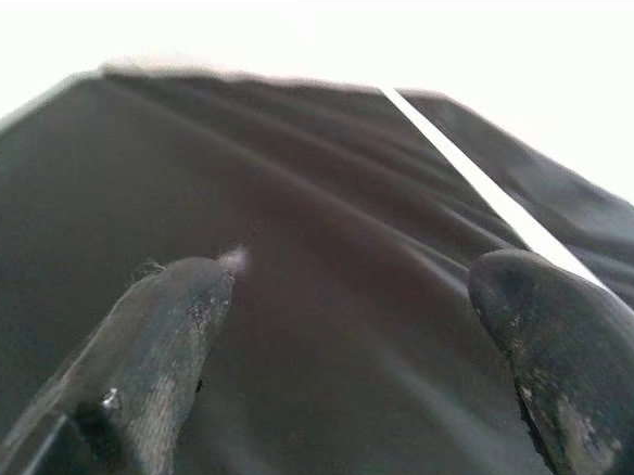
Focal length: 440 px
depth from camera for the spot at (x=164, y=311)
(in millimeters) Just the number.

70

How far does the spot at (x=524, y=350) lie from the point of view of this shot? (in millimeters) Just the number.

80

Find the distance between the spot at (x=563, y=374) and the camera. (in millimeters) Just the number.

68

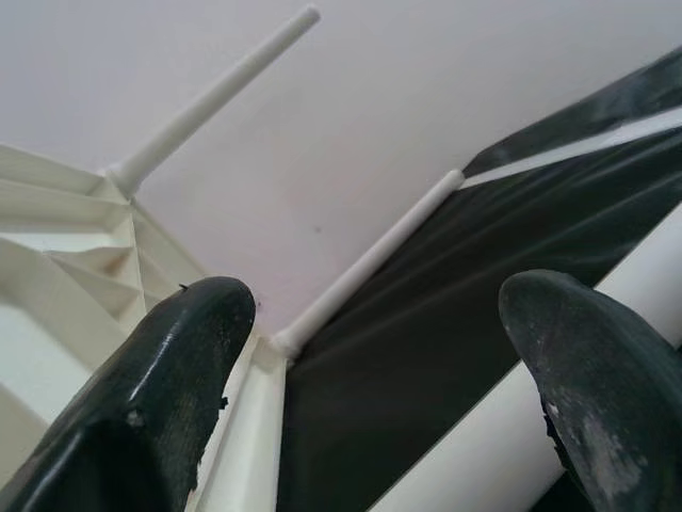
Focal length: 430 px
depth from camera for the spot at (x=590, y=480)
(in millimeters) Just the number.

73

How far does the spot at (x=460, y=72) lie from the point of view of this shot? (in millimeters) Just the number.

828

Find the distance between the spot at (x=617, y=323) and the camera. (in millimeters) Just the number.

68

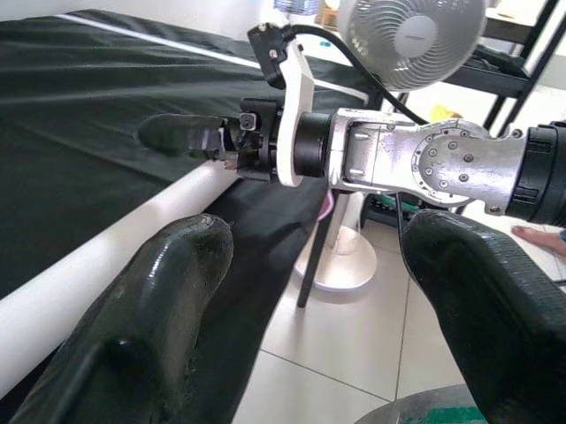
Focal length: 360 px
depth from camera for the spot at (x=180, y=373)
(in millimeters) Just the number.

68

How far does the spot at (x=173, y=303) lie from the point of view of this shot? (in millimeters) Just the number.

66

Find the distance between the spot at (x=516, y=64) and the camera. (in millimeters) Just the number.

909

